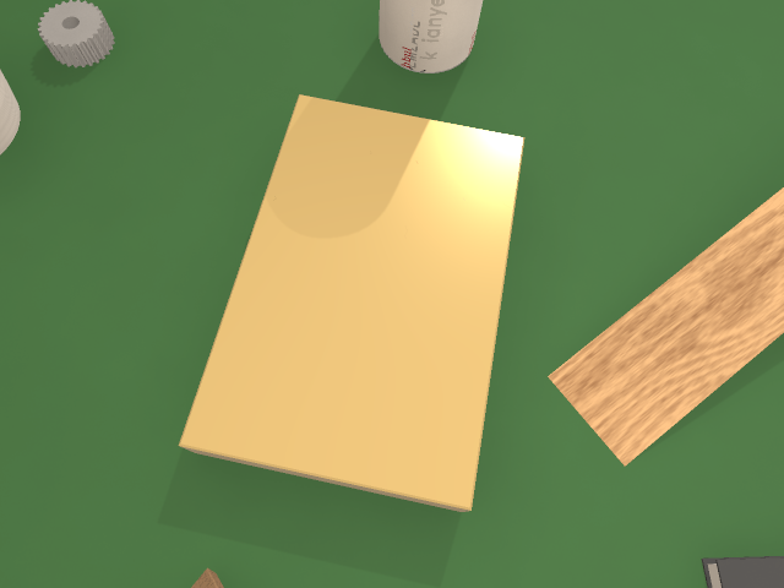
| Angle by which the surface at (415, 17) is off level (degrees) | 90 |
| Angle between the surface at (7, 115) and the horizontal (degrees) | 80 |
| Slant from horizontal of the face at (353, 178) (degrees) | 0 |
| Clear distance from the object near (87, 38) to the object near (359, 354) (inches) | 4.6 |
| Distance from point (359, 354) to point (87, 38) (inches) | 8.8 |
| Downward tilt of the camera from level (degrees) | 68 |
